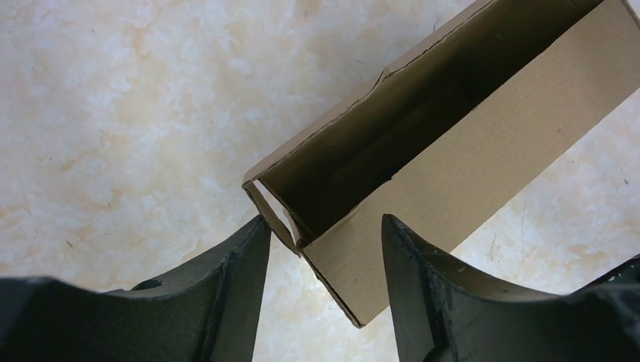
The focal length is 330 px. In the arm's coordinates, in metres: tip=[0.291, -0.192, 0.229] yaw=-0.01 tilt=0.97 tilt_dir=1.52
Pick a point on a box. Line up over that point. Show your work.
Box: at (521, 88)
Where the gripper would land: (312, 218)
Offset right in the picture ≈ 0.117 m
Offset up in the picture ≈ 0.078 m
Picture right, in the arm's axes = (cos(yaw), sin(yaw)) = (cos(-0.01), sin(-0.01)) = (1.000, -0.010)
Picture up, in the arm's axes = (-sin(yaw), cos(yaw)) = (0.010, 1.000)
Move = offset right · picture right + offset up · picture up = 0.117 · (1.000, -0.010) + 0.078 · (0.010, 1.000) = (0.118, 0.077) m
New position = tip + move = (0.291, -0.192) + (0.118, 0.077) = (0.409, -0.115) m
Distance to move = √(0.118² + 0.077²) = 0.141 m
Lined up before the move (within 0.02 m)? 0.141 ≥ 0.02, so no
